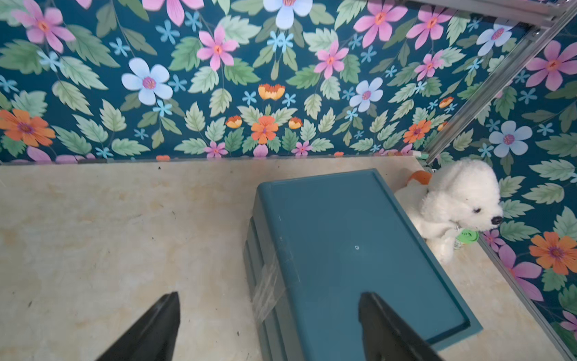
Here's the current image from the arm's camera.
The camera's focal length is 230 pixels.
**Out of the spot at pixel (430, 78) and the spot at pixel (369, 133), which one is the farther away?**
spot at pixel (369, 133)

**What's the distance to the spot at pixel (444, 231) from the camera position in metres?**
0.511

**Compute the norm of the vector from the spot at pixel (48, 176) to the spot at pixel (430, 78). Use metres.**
0.936

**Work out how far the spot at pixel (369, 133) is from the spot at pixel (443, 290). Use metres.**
0.511

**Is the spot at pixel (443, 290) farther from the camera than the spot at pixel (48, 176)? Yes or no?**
No

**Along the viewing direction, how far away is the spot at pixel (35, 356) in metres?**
0.306

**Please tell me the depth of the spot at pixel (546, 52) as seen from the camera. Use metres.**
0.569

